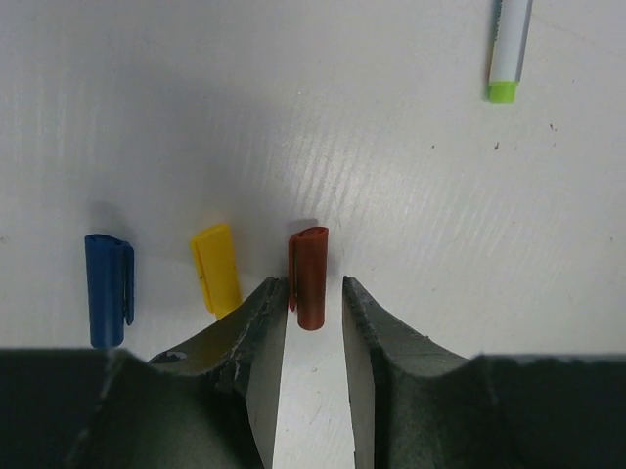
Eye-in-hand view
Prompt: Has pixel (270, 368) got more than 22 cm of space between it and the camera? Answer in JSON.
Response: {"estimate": false}

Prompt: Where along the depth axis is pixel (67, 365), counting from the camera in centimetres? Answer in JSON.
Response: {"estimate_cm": 3.3}

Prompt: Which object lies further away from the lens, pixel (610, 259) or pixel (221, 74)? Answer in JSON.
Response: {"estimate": "pixel (610, 259)"}

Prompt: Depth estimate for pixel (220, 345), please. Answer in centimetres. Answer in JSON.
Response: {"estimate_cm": 8.1}

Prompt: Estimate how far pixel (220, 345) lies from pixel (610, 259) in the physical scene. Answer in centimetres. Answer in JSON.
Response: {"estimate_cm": 20.8}

